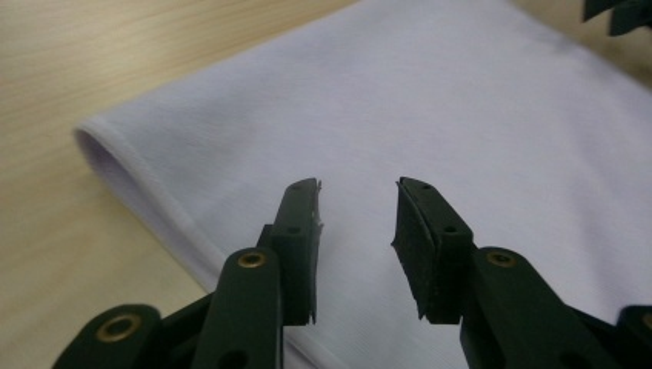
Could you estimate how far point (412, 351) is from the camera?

About 13.4 centimeters from the camera.

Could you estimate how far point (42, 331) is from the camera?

About 11.0 centimeters from the camera.

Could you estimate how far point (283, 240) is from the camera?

About 7.5 centimeters from the camera.

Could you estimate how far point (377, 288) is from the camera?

About 14.5 centimeters from the camera.

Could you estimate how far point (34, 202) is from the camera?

About 13.1 centimeters from the camera.

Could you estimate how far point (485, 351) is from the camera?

About 6.3 centimeters from the camera.

